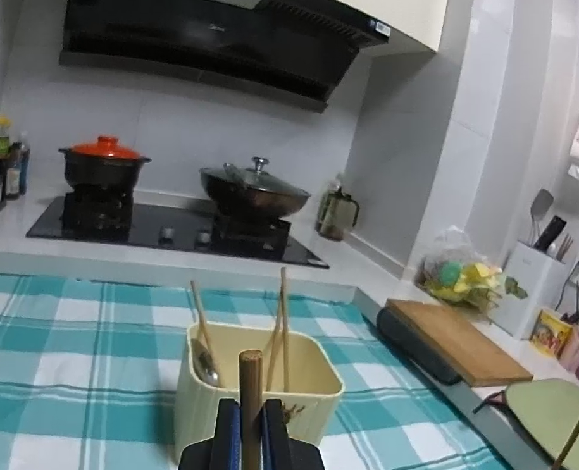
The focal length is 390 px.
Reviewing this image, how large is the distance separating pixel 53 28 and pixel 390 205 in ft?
4.021

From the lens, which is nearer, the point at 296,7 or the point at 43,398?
the point at 43,398

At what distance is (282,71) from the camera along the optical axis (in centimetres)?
116.5

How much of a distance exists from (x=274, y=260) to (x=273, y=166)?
534 millimetres

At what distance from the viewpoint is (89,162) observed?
0.848 metres

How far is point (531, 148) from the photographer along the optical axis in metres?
0.957

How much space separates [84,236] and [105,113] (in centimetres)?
54.5

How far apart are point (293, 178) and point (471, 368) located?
0.986m

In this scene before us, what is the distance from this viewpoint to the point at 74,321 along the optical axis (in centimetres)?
55.6

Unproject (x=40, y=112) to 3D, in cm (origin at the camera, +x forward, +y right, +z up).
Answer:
(102.7, -76.5, 43.2)

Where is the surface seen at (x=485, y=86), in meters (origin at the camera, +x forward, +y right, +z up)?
(1.035, 0.598, 0.476)

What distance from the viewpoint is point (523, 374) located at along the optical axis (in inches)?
25.37

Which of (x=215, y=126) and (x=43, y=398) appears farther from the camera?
(x=215, y=126)

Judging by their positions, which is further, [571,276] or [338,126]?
[338,126]

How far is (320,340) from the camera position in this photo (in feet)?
2.400

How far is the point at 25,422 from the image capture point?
0.325 meters

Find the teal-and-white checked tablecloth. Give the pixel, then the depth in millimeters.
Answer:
(29, 399), 360 millimeters

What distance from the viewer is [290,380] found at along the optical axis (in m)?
0.473
